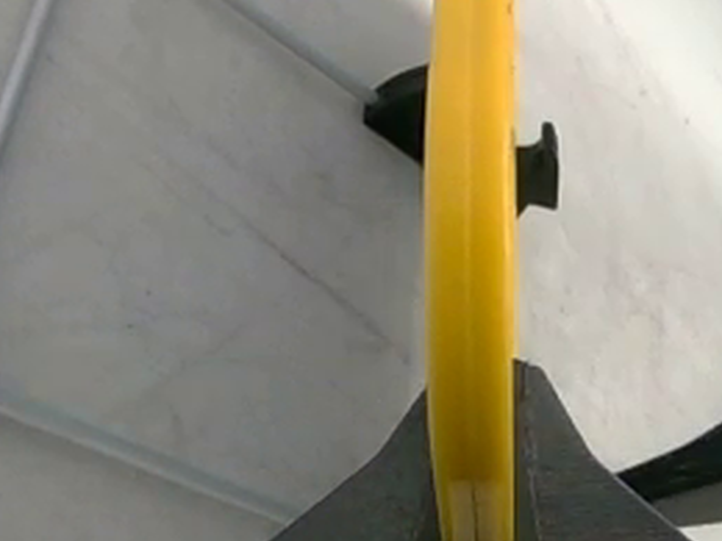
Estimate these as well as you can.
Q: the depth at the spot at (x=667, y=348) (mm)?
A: Estimated at 433 mm.
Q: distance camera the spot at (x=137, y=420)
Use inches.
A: Looks like 8.8 in.
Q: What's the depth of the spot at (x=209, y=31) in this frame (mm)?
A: 297 mm from the camera.
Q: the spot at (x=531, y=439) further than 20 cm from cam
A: Nope.
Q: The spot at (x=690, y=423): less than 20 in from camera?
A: Yep.
